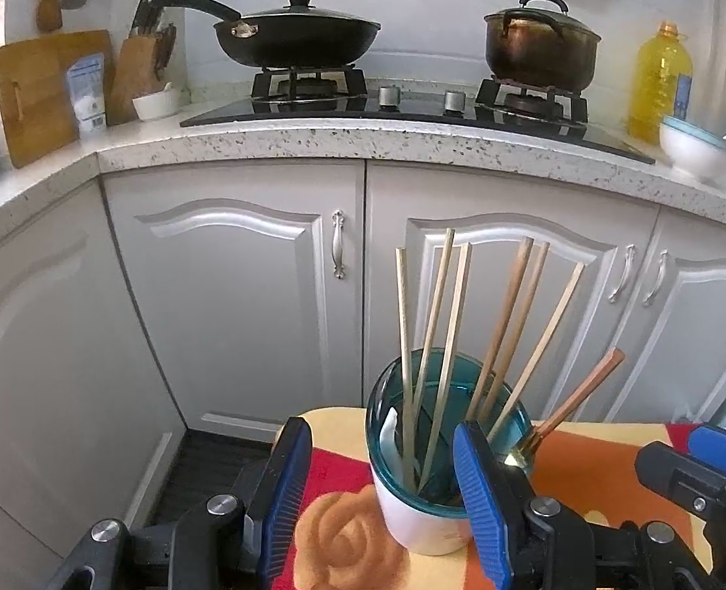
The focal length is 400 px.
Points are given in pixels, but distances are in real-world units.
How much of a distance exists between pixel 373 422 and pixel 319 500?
5.56 inches

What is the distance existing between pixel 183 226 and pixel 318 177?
0.784ft

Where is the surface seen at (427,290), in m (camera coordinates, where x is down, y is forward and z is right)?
(-0.007, 0.607, 0.098)

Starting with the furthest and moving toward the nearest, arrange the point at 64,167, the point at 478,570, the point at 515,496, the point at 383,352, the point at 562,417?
the point at 383,352
the point at 64,167
the point at 478,570
the point at 562,417
the point at 515,496

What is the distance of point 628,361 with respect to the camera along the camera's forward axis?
629 millimetres

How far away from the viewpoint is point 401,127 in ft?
1.561

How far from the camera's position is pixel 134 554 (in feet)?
0.205

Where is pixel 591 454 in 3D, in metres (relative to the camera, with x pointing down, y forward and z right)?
(0.168, 0.358, 0.248)

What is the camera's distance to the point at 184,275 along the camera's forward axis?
0.644 m

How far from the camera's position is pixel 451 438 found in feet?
0.983

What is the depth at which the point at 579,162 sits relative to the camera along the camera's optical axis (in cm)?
44.0

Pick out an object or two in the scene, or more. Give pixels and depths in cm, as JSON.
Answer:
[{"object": "dark pot", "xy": [539, 49], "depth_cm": 55.1}, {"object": "brown-handled spoon", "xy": [578, 395], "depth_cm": 21.7}, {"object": "black pan", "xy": [295, 36], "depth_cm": 56.4}, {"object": "utensil cup", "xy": [425, 516], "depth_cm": 21.8}, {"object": "speckled counter", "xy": [386, 138], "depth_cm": 46.5}]

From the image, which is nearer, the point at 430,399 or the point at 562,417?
the point at 562,417

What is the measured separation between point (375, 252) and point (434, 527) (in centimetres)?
41.4

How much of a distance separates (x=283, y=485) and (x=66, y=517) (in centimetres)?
68.0

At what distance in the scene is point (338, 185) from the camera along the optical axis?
52.8 centimetres

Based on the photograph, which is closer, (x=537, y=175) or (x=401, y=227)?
(x=537, y=175)

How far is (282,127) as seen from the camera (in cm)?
48.0
